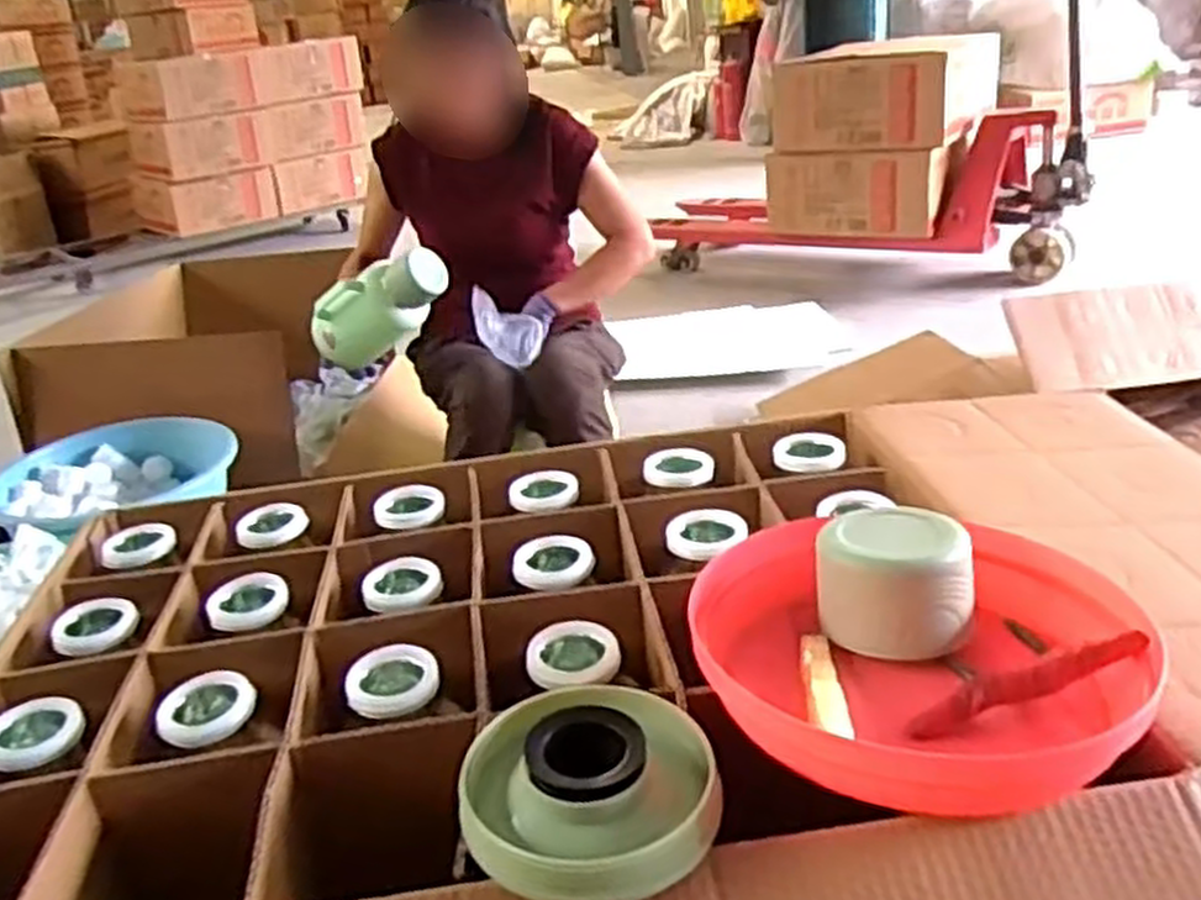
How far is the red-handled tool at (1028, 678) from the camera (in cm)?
50.1
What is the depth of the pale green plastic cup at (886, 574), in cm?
55.5
